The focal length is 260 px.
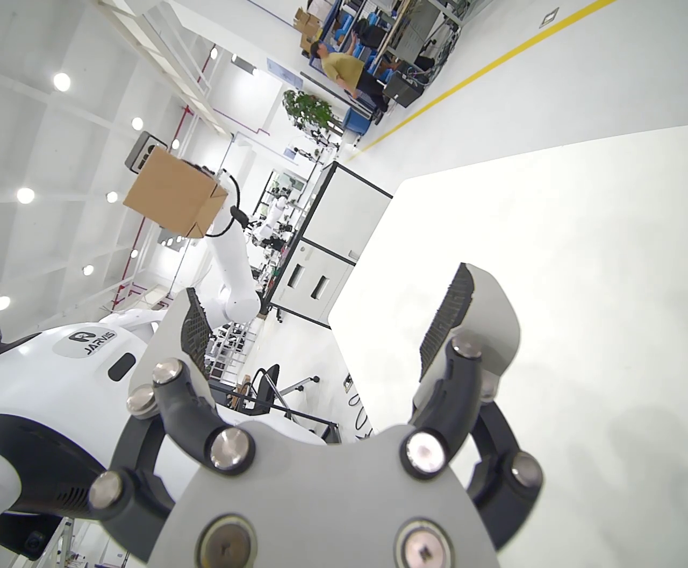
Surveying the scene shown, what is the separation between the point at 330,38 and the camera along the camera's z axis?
446.4 cm

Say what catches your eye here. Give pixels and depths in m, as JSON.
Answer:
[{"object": "table", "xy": [537, 215], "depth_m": 0.374}]

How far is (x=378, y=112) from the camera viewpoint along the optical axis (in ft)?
16.140

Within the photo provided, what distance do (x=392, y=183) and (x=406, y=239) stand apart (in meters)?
2.659

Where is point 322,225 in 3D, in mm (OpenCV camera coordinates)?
(-59, -232, 1202)

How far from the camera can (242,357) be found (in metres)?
5.262

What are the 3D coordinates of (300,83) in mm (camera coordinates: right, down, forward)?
(-653, -3706, 4801)

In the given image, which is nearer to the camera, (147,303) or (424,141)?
(424,141)

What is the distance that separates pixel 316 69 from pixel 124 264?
560.9 cm

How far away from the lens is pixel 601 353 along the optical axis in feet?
0.781

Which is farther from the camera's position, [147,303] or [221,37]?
[147,303]

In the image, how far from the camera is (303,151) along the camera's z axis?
5.954m

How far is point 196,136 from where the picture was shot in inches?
229.41

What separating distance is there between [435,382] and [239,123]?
714.9cm

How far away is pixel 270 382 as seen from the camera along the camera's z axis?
204.2cm

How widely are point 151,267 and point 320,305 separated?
20.141 ft

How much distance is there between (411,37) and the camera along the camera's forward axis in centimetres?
340.8

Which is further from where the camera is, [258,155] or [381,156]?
[258,155]
